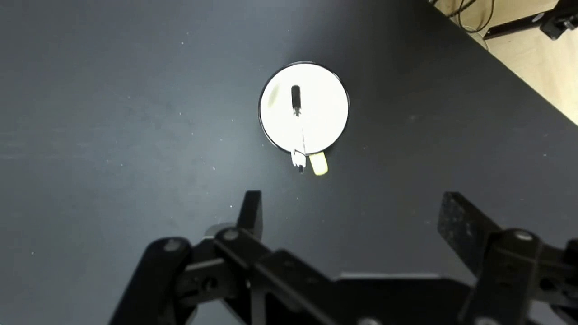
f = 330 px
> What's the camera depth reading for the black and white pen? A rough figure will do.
around 34 cm
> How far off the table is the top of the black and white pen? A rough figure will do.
around 11 cm
